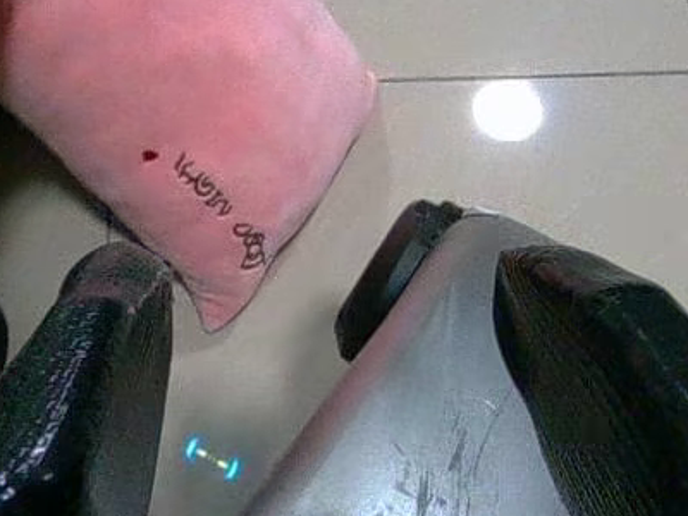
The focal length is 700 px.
Q1. From where the camera sits, does the spot at pixel (18, 49) lie nearer than the spot at pixel (573, 437)? True or false?
A1. False.

Q2. Tell me how far into the scene the spot at pixel (559, 406) sits, measured from the camera. Report lengths in centimeters. Roughly is fine. Number only.
A2. 9

Q3. Which object has the greater depth, the spot at pixel (434, 398) or the spot at pixel (664, 439)?
A3. spot at pixel (434, 398)

Q4. What's the z-distance of the spot at pixel (599, 202) from the camera? Report lengths in centimeters. Roughly is fine. Number only.
A4. 61

